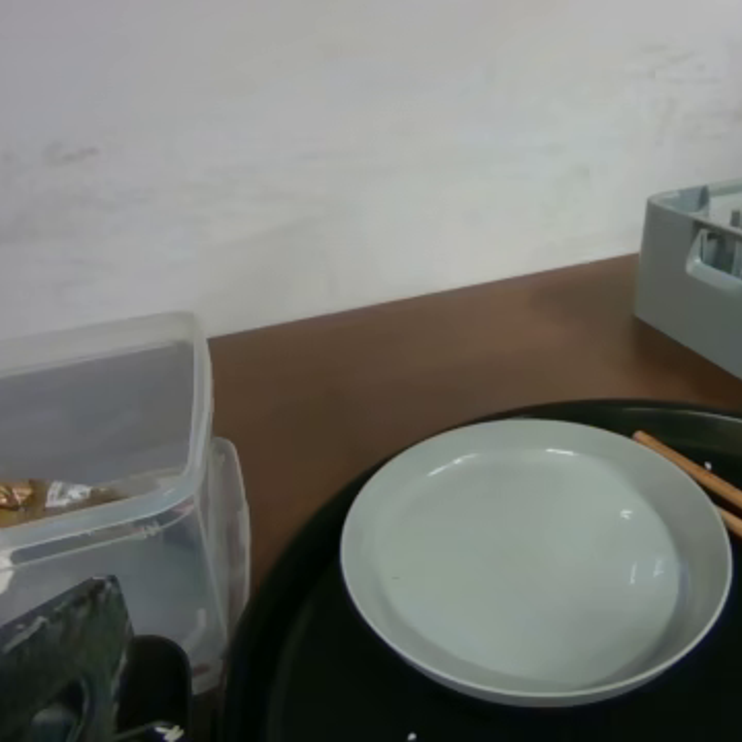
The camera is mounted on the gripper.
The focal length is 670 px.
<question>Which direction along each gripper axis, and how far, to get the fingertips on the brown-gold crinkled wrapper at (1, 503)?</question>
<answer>Left: 257 mm; down: 157 mm; forward: 230 mm.</answer>
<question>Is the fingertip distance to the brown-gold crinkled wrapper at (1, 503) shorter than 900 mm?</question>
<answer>Yep.</answer>
